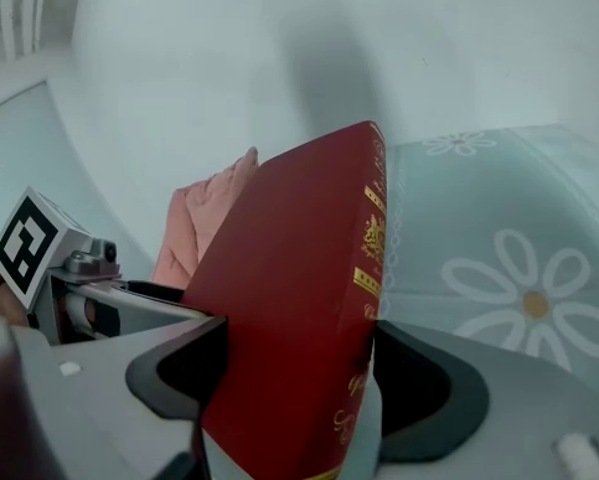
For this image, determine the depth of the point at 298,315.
Approximately 86 mm.

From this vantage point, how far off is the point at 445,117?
Approximately 312 mm.

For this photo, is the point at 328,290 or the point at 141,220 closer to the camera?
The point at 328,290.

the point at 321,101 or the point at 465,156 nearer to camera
The point at 465,156.

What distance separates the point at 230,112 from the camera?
Approximately 528 mm.

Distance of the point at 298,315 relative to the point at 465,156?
Approximately 392 mm.

